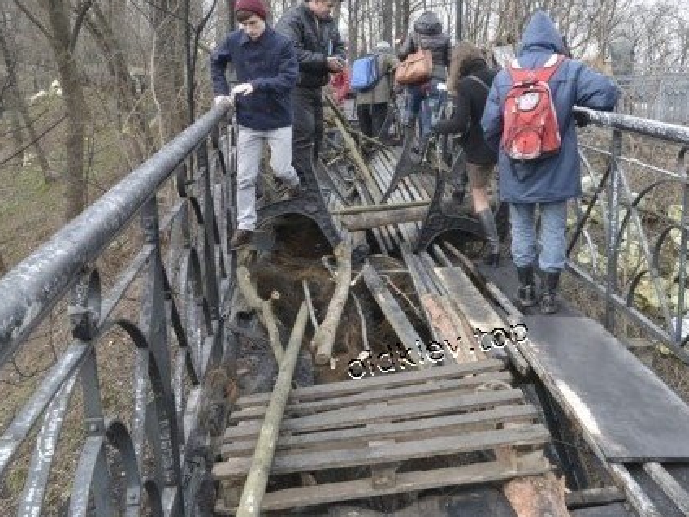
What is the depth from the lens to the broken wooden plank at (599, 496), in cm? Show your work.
Edge pixels: (565, 501), (624, 494)
Physical size across the line of sight ~ 19.8 cm
Size in pixels = sqrt((624 - 565)**2 + (501 - 494)**2) = 59 px
Focal length ~ 710 px
Distance = focal length * physical size / size in pixels = 710 * 19.8 / 59 = 238.3 cm
